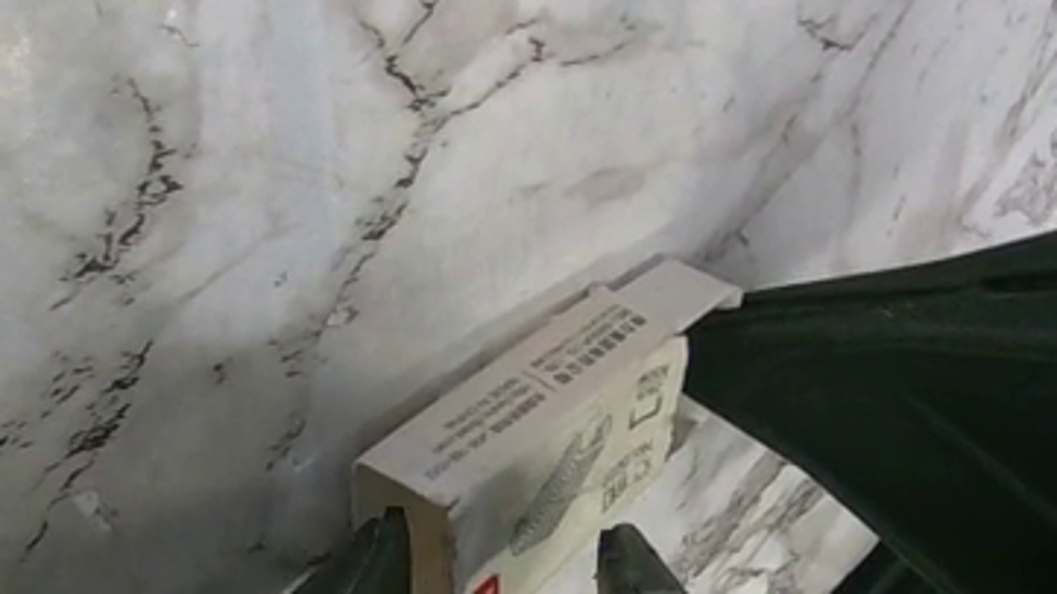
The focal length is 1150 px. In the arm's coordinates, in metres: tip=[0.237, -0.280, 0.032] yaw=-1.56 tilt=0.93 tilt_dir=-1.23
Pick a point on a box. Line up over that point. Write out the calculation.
Box: at (505, 478)
Spot straight below the gripper: (484, 538)
Error right in the image ≈ 0.004 m
Error up in the image ≈ 0.008 m
Image right, in the arm's axes = (cos(yaw), sin(yaw)) = (cos(-1.56), sin(-1.56)) = (0.011, -1.000)
Image up, in the arm's axes = (-sin(yaw), cos(yaw)) = (1.000, 0.011)
Move = error right × image right + error up × image up = 0.004 × (0.011, -1.000) + 0.008 × (1.000, 0.011) = (0.008, -0.004) m
Goal = tip + move = (0.237, -0.280) + (0.008, -0.004) = (0.245, -0.284) m
Length of the move = √(0.008² + (-0.004)²) = 0.009 m
Lined up before moving (within 0.02 m)? 0.009 < 0.02, so yes
